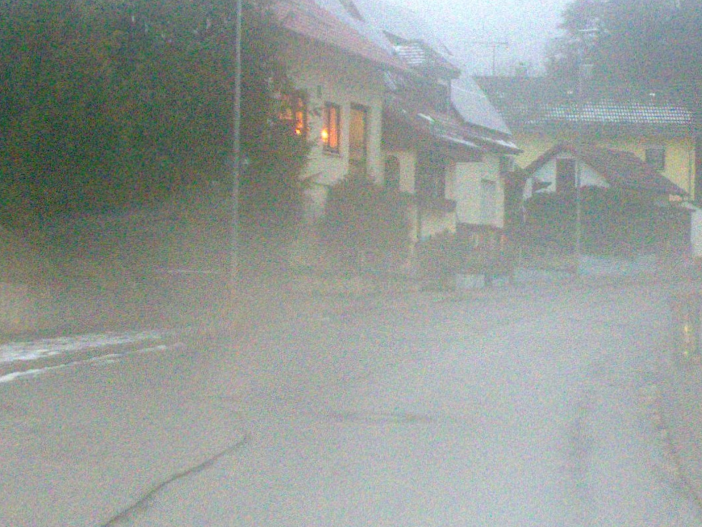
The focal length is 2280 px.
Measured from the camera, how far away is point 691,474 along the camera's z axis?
48.1ft

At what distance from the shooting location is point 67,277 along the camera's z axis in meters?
31.1

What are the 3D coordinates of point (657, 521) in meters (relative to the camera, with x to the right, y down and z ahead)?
(1.62, 1.36, 12.05)

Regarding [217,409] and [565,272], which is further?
[565,272]

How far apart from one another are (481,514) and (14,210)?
68.3 feet

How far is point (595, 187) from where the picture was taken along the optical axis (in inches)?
2986

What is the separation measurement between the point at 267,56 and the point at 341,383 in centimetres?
2413

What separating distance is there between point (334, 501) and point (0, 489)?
1.98m

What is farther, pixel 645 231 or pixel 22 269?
pixel 645 231

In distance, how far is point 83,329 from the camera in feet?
103

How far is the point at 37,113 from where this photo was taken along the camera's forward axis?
107ft

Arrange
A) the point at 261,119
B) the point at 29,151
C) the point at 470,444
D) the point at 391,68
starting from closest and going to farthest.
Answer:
the point at 470,444, the point at 29,151, the point at 261,119, the point at 391,68

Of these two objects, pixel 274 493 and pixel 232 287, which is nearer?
pixel 274 493

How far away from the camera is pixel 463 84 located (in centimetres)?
6823

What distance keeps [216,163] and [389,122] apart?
18.9 metres

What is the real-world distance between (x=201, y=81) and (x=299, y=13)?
407 cm

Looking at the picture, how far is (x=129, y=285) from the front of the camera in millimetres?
34901

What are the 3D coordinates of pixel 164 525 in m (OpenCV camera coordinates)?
(-0.93, 1.30, 11.45)

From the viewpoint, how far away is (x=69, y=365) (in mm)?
24947

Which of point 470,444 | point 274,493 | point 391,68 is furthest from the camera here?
point 391,68

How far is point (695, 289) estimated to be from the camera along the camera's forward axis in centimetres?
2794

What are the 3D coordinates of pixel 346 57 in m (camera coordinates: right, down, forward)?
(-0.13, -5.27, 58.76)

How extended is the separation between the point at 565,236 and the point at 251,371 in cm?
5044
